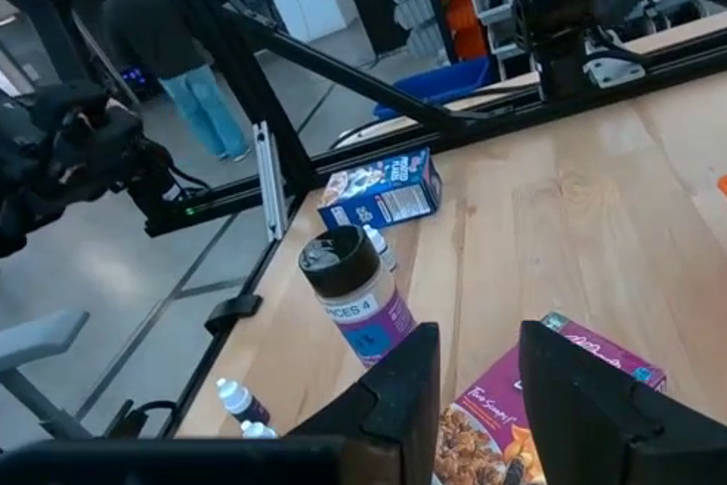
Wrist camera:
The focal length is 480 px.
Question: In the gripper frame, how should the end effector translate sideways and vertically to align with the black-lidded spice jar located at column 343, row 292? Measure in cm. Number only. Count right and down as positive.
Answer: [-6.1, 5.9]

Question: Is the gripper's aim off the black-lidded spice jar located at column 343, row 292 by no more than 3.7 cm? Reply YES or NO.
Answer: NO

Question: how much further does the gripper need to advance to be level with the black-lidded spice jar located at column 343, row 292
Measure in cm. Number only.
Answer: 15.6

